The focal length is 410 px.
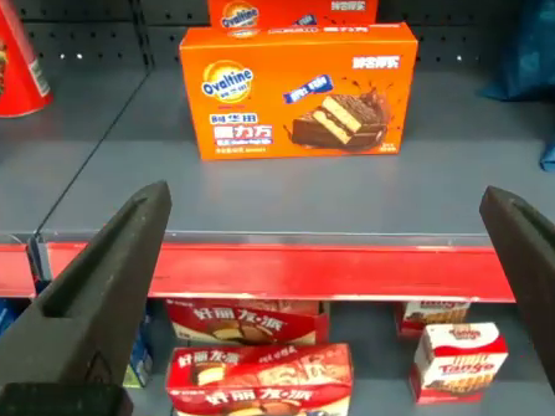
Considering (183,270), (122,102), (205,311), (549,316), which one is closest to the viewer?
(549,316)

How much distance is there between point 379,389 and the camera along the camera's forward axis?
0.596m

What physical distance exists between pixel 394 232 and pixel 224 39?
19.7 cm

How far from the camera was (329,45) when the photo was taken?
317mm

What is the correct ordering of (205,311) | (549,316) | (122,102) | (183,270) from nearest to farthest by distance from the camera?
(549,316), (183,270), (122,102), (205,311)

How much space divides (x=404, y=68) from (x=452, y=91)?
0.174 m

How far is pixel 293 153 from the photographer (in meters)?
0.367

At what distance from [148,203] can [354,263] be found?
0.208 metres

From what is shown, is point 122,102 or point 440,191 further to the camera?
point 122,102

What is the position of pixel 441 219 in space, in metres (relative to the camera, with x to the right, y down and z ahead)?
(0.122, 0.008, 0.299)

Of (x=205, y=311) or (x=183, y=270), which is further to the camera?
(x=205, y=311)

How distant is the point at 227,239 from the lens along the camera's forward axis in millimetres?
297

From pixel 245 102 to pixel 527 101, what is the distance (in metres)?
0.321

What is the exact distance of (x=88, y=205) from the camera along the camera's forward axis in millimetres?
328

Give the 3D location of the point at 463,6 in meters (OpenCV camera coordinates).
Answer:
(0.226, -0.244, 0.483)

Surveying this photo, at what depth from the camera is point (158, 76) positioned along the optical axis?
1.668 ft

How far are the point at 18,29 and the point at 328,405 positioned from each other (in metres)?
0.547

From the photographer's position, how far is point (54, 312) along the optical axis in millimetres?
77

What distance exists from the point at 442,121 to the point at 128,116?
12.81 inches

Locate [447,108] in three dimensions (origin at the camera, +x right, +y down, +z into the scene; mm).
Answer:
(184, -108, 433)

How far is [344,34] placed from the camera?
32.9 cm

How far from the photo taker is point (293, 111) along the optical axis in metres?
0.345

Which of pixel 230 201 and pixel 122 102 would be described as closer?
pixel 230 201
